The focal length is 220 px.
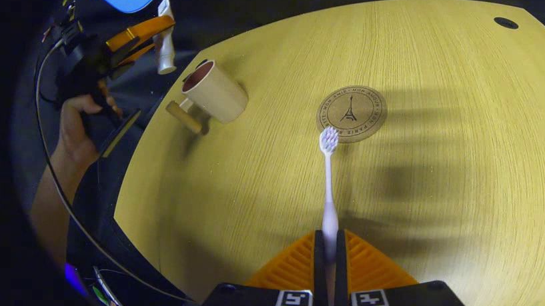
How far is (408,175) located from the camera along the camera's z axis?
17.6 centimetres

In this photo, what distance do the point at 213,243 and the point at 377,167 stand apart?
24.1cm

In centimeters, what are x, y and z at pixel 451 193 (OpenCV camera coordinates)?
(16.0, 4.7, 14.3)

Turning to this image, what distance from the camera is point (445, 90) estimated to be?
0.604ft

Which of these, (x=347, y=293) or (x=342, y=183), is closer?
(x=347, y=293)

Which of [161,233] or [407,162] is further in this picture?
[161,233]

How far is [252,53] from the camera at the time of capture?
461mm

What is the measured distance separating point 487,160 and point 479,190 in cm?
3.7

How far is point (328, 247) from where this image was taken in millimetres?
125

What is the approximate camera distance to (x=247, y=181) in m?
0.28

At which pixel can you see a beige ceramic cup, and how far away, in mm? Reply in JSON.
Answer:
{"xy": [215, 91], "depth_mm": 305}

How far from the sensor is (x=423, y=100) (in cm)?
19.7

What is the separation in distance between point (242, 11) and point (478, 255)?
70.9cm

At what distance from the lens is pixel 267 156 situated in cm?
28.2

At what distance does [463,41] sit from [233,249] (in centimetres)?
48.3

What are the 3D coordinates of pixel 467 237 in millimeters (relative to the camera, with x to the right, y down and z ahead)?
(164, 93, 116)

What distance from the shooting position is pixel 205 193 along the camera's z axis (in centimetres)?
31.8

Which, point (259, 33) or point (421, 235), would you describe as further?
point (259, 33)
